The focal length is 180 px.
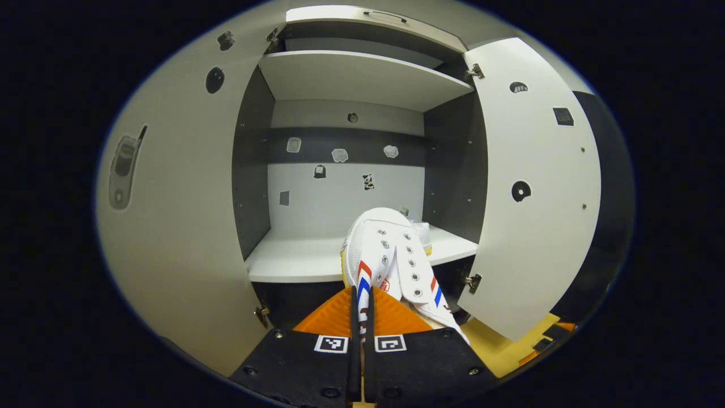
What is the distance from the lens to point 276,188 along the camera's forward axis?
18.48 inches

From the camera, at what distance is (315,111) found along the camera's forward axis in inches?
17.26

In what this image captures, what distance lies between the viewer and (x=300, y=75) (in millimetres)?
288

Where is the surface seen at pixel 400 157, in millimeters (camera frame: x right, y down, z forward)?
(119, -170, 530)

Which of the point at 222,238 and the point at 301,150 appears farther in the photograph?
the point at 301,150

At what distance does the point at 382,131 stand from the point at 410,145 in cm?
10.4

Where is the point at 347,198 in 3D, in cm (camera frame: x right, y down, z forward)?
(-4.3, -2.6, 52.5)

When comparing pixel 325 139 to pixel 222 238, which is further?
pixel 325 139

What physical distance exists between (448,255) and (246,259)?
386mm

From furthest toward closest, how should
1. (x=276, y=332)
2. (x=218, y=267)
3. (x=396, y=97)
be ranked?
1. (x=396, y=97)
2. (x=218, y=267)
3. (x=276, y=332)

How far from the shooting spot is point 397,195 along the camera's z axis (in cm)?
55.8

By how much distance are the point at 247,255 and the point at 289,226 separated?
226 mm

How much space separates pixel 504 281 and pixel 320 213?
1.679 feet

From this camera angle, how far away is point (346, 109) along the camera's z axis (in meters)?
0.456

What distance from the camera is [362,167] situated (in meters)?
0.512

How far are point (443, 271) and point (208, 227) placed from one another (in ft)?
1.760

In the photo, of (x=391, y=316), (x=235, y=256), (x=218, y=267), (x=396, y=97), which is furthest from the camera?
(x=396, y=97)

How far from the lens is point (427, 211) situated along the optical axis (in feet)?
1.836

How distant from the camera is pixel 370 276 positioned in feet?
0.452

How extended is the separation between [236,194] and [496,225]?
0.492m

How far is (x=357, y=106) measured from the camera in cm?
46.2

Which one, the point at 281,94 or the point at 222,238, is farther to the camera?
the point at 281,94

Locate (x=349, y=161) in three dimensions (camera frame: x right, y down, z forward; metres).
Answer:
(-0.035, -0.145, 0.499)
